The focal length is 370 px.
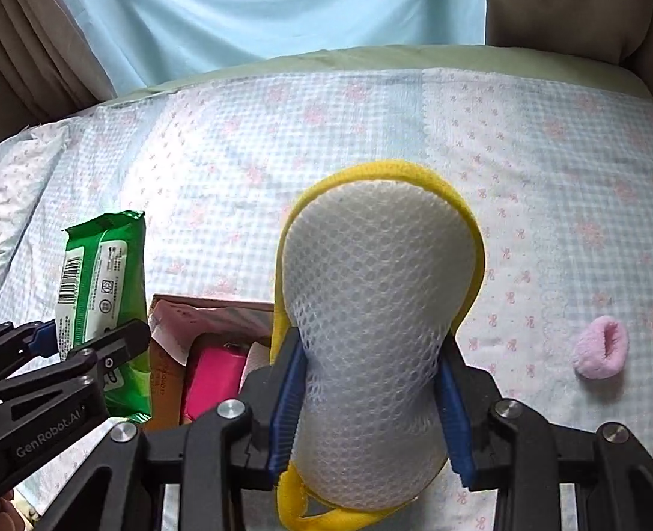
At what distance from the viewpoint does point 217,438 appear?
0.238ft

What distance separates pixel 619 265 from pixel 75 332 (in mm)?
578

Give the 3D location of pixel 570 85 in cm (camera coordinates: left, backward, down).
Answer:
(-46.9, -53.8, -34.9)

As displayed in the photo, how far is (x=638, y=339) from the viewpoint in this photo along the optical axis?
13.29 inches

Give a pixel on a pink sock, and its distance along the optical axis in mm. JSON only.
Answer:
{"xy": [601, 347], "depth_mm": 313}

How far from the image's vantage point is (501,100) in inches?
21.87

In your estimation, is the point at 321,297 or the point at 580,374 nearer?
the point at 321,297

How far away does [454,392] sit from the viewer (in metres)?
0.087

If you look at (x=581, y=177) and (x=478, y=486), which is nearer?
(x=478, y=486)

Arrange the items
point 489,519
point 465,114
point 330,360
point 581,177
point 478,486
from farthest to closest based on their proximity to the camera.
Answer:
1. point 465,114
2. point 581,177
3. point 489,519
4. point 330,360
5. point 478,486

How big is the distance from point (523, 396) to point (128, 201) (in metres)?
0.744

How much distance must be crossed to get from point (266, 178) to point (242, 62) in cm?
68.7

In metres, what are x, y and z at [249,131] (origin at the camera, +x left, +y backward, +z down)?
(0.151, -0.656, -0.249)

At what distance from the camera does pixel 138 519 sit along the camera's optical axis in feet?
0.180

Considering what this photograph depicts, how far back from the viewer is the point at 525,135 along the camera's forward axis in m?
0.513

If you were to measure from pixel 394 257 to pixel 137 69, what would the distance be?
1387mm

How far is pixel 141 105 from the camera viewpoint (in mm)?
811

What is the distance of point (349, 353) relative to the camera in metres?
0.104
